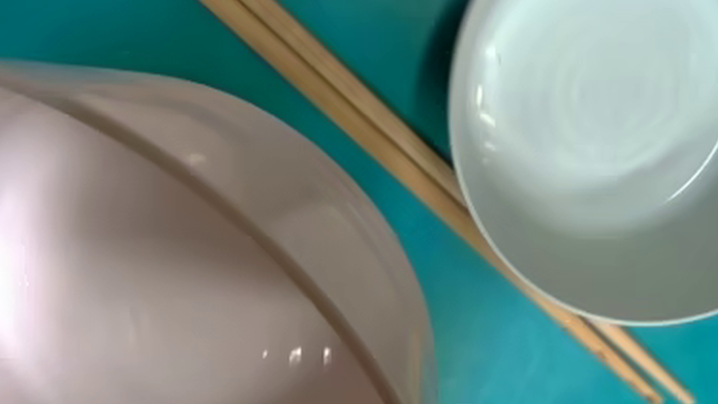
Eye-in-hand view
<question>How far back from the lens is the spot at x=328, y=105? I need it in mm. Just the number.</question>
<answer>191</answer>
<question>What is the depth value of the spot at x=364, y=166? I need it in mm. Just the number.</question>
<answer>197</answer>
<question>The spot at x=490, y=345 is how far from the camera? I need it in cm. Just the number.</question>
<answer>21.5</answer>
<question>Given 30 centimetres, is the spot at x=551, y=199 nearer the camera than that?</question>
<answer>yes</answer>
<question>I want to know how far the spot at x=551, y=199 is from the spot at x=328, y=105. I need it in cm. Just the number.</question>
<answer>7.6</answer>
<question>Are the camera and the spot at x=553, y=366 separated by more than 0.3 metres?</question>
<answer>no</answer>
